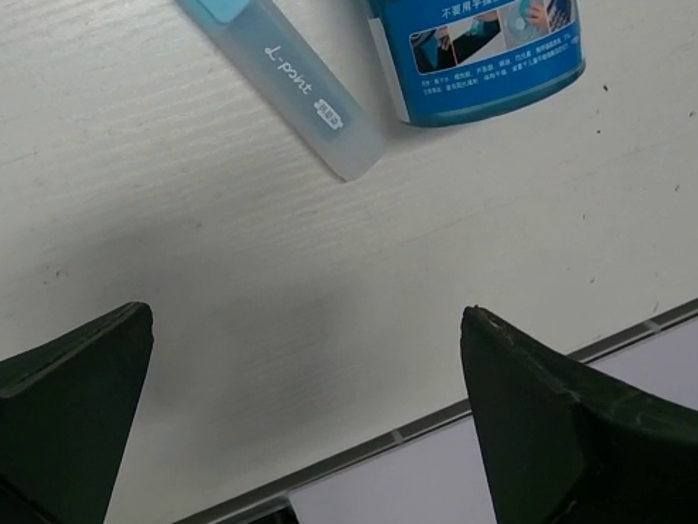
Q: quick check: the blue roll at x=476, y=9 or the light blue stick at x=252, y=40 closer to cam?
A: blue roll
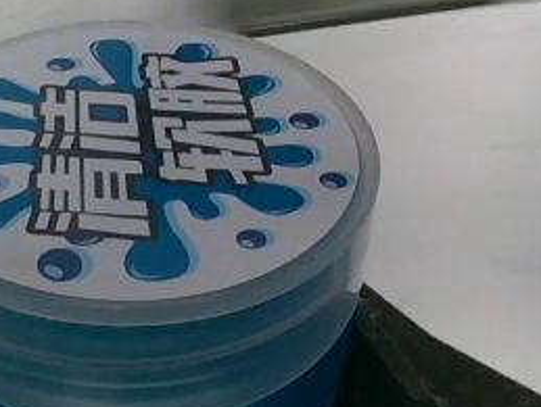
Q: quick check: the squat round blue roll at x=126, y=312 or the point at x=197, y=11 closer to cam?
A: squat round blue roll at x=126, y=312
